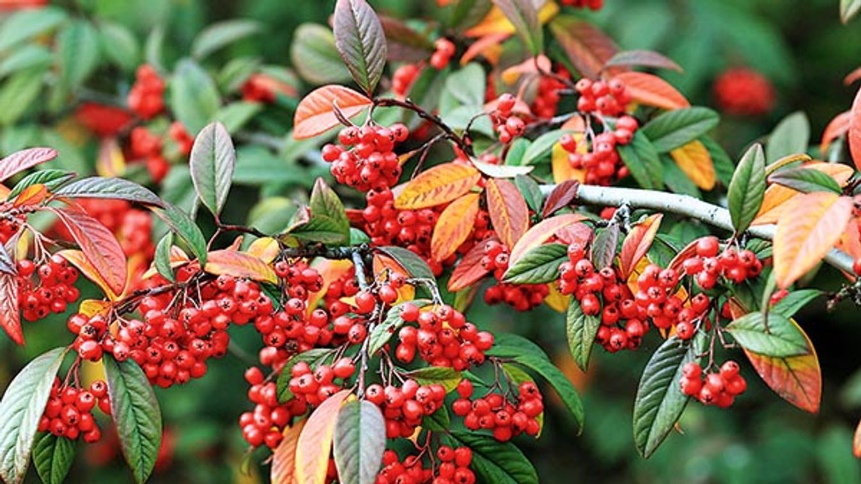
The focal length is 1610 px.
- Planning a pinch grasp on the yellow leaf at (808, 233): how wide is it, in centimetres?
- About 2.1 cm across.
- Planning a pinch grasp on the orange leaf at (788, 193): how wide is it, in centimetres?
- About 1.7 cm across.
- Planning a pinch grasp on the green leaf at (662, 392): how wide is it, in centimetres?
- About 2.0 cm across.
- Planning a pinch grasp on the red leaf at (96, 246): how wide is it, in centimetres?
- About 1.5 cm across.
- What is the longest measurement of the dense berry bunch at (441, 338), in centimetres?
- About 3.7 cm.
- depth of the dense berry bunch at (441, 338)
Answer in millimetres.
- Looks like 648 mm.
